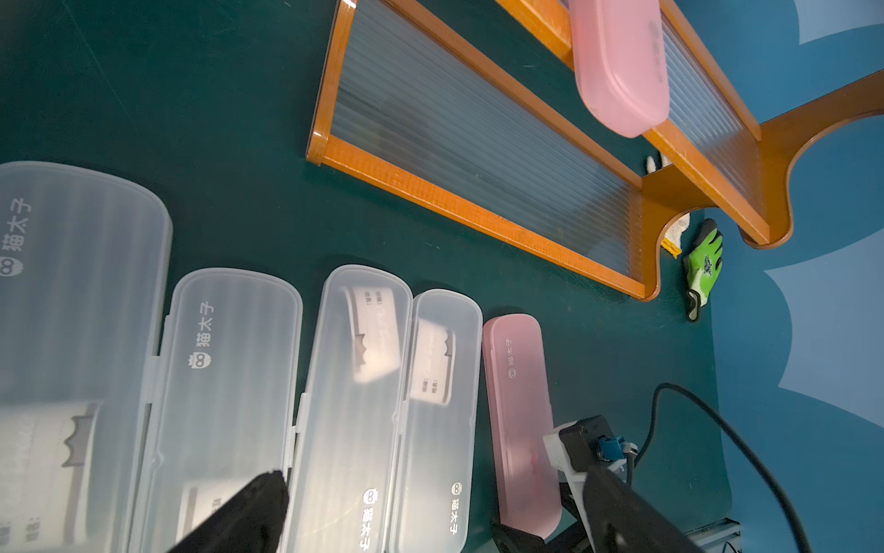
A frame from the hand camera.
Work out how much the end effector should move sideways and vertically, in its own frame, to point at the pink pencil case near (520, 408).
8.4 centimeters right; 15.4 centimeters down
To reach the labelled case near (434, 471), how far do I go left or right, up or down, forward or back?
0.3 centimeters left; 15.3 centimeters down; 10.5 centimeters forward
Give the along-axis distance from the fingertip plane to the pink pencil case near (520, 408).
17.1 centimeters
